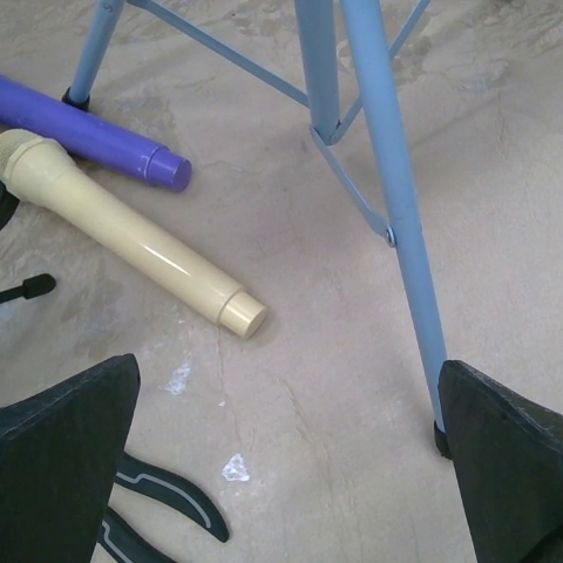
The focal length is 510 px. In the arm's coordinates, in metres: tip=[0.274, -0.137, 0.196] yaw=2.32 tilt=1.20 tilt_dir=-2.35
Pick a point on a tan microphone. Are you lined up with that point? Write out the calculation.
Tan microphone: pixel (38, 173)
Spot straight below the gripper: (331, 424)
Error right in the image ≈ -0.200 m
Error up in the image ≈ 0.167 m
Image right, in the arm's axes = (cos(yaw), sin(yaw)) = (cos(2.32), sin(2.32)) = (-0.681, 0.732)
Image up, in the arm's axes = (-sin(yaw), cos(yaw)) = (-0.732, -0.681)
Move = error right × image right + error up × image up = -0.200 × (-0.681, 0.732) + 0.167 × (-0.732, -0.681) = (0.014, -0.260) m
New position = tip + move = (0.274, -0.137) + (0.014, -0.260) = (0.288, -0.397) m
Distance to move = √(0.014² + (-0.260)²) = 0.260 m
Lined up (within 0.02 m)? 0.260 ≥ 0.02, so no
